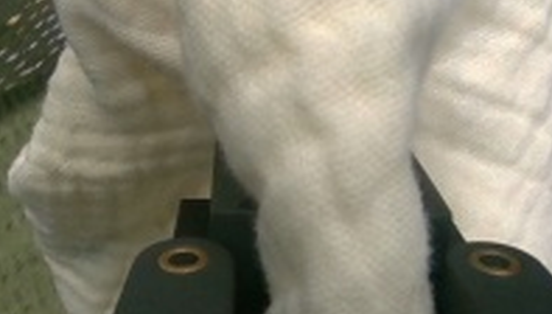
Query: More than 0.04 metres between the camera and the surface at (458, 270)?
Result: Yes
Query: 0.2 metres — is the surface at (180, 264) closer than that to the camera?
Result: Yes
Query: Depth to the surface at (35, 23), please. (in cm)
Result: 37.6
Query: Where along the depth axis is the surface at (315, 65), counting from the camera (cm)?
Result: 7.6
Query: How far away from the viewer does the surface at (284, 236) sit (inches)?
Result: 3.0
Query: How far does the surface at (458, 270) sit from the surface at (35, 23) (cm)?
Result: 35.8
